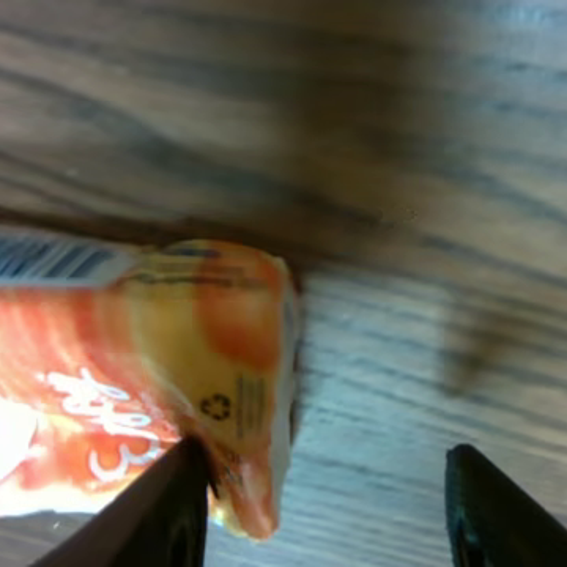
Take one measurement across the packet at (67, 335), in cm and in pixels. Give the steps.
Real span ≈ 5.3 cm
Edge pixels: (62, 510), (71, 236)
Span in pixels = sqrt((71 - 62)^2 + (510 - 236)^2) = 274 px
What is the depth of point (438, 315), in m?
0.100
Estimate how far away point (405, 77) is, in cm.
8.3
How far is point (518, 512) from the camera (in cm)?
6.6
